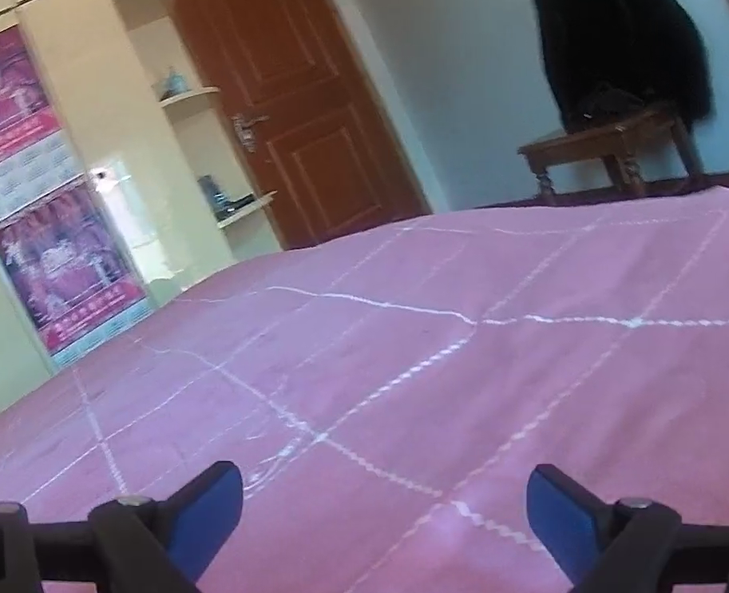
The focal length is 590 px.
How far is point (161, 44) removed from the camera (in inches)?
95.40

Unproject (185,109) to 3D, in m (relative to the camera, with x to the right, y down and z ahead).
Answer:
(-0.738, -0.773, 2.305)

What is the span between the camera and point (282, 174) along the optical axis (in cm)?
275.7

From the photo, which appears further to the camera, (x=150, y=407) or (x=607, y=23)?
(x=607, y=23)

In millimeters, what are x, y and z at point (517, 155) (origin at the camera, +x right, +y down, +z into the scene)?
(696, -654, 2630)

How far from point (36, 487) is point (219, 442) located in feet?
0.845

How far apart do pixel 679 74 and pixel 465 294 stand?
1729 mm

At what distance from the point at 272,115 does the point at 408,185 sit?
0.812m

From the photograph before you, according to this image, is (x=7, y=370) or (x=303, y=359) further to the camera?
(x=7, y=370)

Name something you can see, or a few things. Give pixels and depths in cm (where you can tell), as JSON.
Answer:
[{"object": "black garment", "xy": [617, 62], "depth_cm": 178.1}, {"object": "bare bedspread", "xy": [561, 350]}]

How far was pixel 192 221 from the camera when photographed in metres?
2.073

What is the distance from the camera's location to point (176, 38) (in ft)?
8.093

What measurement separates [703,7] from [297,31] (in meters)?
1.928

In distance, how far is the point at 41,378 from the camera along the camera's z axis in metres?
1.792

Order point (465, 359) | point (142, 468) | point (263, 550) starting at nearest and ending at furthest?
1. point (263, 550)
2. point (465, 359)
3. point (142, 468)

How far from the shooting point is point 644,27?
5.530ft

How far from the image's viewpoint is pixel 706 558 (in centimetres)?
7.3

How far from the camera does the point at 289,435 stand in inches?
14.62
